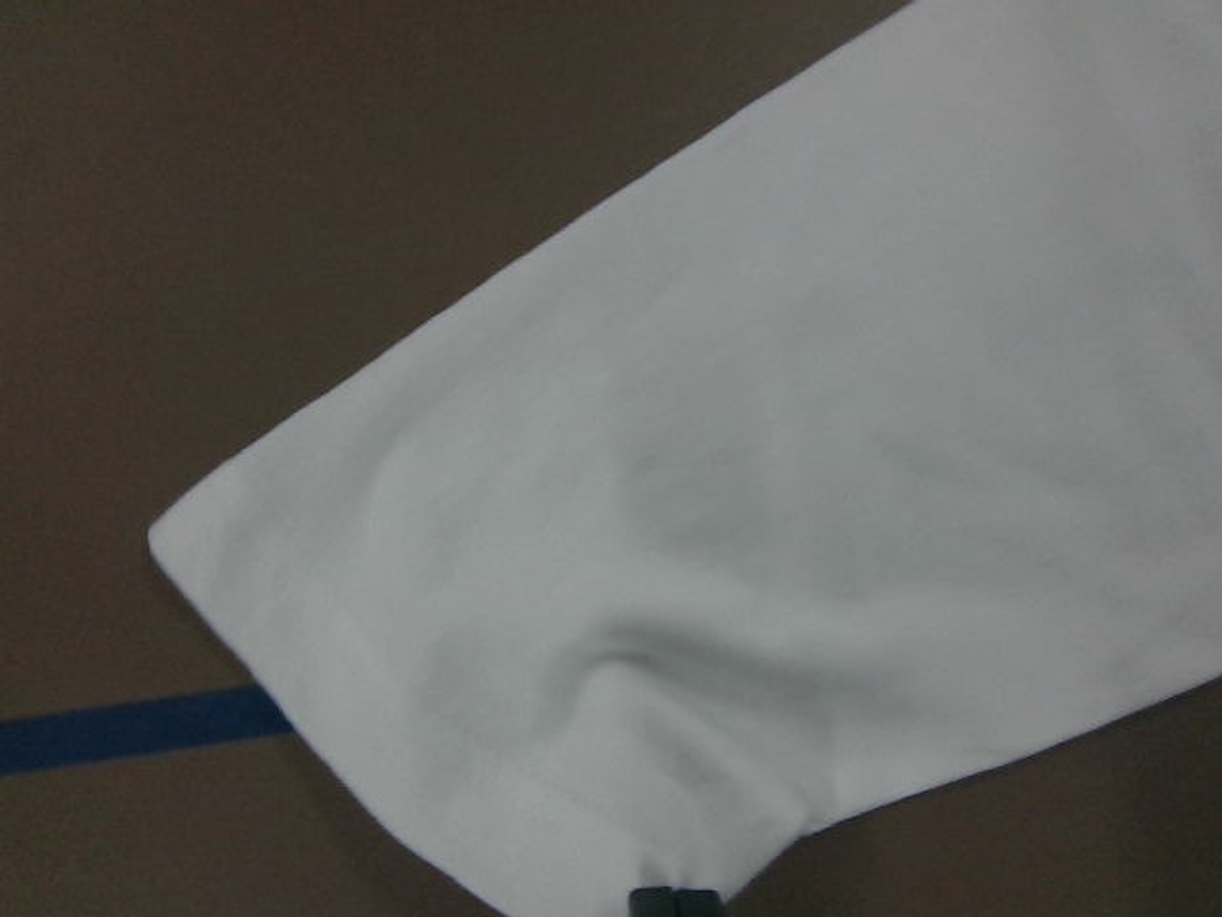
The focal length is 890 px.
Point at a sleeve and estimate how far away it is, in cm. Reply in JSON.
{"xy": [791, 501], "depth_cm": 17.6}
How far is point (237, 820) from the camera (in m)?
0.166
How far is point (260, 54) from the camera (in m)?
0.176
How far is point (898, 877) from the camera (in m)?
0.174
